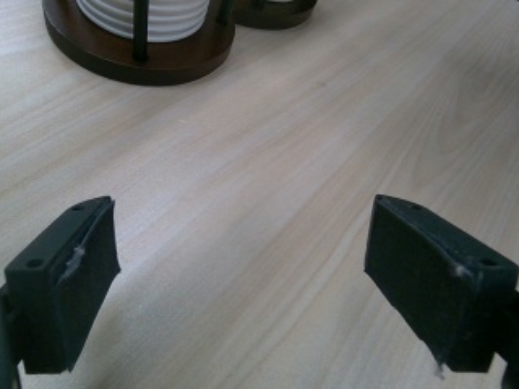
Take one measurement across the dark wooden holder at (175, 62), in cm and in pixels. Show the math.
Physical span ~ 9.4 cm
Opposite edges: (55, 42), (231, 42)
Span in pixels = 231 - 55 = 176 px
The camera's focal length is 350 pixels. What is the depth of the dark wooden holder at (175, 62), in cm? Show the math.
Distance from the camera = focal length * physical span / span in pixels = 350 * 9.4 / 176 = 18.7 cm
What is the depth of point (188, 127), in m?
0.173
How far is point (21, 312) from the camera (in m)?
0.064
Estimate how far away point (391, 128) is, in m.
0.212
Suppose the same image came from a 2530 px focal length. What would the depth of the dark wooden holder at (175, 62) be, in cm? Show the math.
Distance from the camera = focal length * physical span / span in pixels = 2530 * 9.4 / 176 = 135.1 cm
